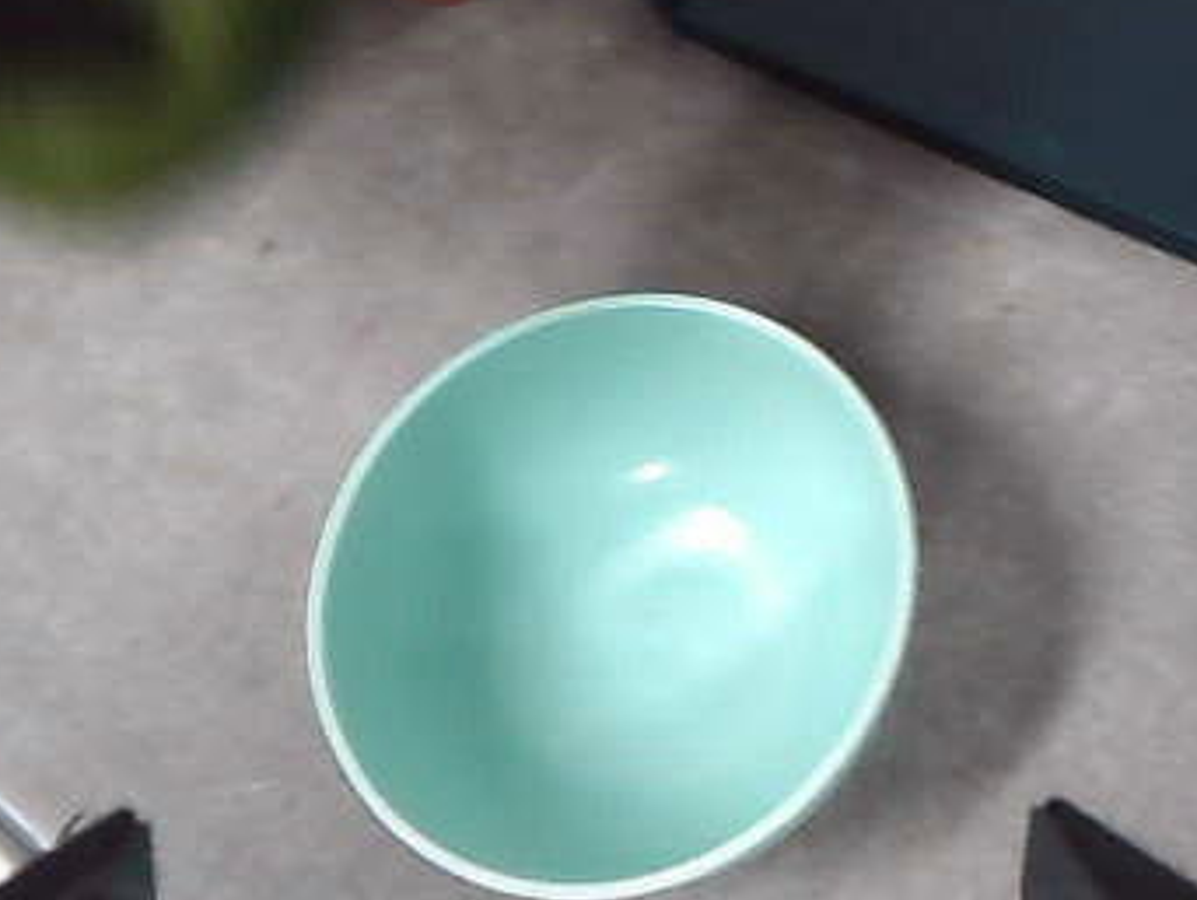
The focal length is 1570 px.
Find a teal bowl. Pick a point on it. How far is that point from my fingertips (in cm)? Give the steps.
Where the fingertips would meet: at (600, 857), depth: about 12.3 cm
Teal bowl: at (617, 569), depth: about 35.2 cm
Ahead = object depth - fingertip depth = 35.2 - 12.3 = 22.9 cm
Right of the fingertips: about 0.6 cm
Down from the fingertips: about -0.9 cm
Distance = sqrt(ahead^2 + right^2 + down^2) = sqrt(22.9^2 + 0.6^2 + (-0.9)^2) = 22.9 cm
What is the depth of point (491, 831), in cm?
30.1
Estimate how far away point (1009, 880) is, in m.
0.307
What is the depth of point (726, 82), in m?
0.401
